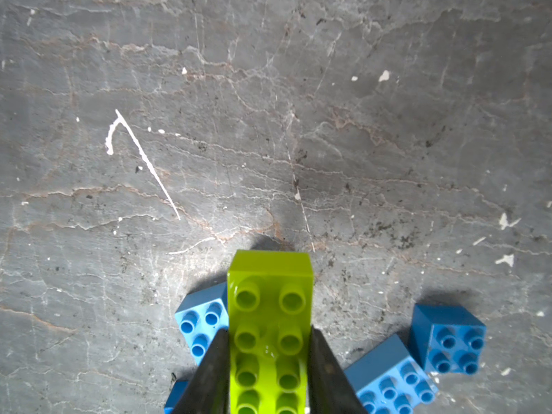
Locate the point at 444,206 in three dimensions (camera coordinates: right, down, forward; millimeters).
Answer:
(104, -1, 144)

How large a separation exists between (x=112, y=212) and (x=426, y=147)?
197 millimetres

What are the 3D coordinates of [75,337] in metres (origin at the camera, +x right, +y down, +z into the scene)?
(-0.146, 0.089, 0.167)

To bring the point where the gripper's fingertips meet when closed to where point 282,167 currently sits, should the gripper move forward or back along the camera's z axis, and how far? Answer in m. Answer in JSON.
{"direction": "forward", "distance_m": 0.045}

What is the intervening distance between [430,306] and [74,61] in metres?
0.26

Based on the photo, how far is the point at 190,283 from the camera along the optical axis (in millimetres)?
156

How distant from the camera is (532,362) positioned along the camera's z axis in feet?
0.54

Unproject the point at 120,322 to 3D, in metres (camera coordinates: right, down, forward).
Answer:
(-0.111, 0.076, 0.163)

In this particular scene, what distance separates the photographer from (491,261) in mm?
151

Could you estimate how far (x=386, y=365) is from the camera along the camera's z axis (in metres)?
0.15

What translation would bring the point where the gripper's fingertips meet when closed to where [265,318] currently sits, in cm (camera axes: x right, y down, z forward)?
(-0.3, -1.3, -1.1)

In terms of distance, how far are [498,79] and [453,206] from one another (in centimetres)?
6.8

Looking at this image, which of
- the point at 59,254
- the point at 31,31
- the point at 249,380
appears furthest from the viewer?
the point at 59,254

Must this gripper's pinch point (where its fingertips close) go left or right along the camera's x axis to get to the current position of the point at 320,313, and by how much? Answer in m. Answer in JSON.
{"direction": "right", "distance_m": 0.031}

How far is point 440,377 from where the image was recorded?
17.0cm

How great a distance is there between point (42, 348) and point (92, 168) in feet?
0.45

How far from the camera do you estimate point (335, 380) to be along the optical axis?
66 mm

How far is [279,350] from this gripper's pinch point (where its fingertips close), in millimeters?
10

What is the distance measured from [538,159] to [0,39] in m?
0.32

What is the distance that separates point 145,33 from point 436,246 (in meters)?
0.21

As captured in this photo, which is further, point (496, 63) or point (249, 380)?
point (496, 63)

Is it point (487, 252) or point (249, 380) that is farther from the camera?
point (487, 252)

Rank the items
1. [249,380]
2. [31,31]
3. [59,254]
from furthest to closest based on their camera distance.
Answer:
[59,254], [31,31], [249,380]

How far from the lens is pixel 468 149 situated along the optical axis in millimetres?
137

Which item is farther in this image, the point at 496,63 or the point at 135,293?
the point at 135,293

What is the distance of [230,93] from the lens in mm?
133

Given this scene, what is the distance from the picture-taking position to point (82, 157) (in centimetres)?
14.1
